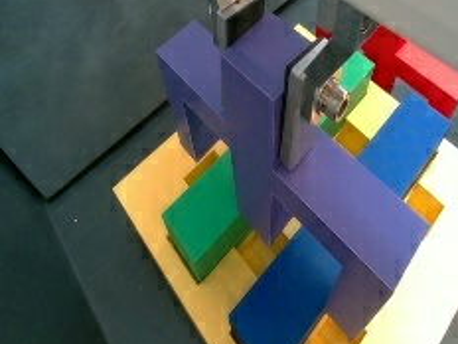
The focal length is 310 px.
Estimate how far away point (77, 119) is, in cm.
31.5
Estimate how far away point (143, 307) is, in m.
0.267
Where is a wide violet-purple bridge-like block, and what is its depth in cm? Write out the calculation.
Location: (233, 95)
Edge pixels: (188, 27), (399, 275)
Size in the image = sqrt((399 - 188)^2 + (275 - 27)^2) = 326 px
Real size: about 15.4 cm
Depth = focal length * real size / size in the image = 310 * 15.4 / 326 = 14.6 cm
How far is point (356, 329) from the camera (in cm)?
16.3
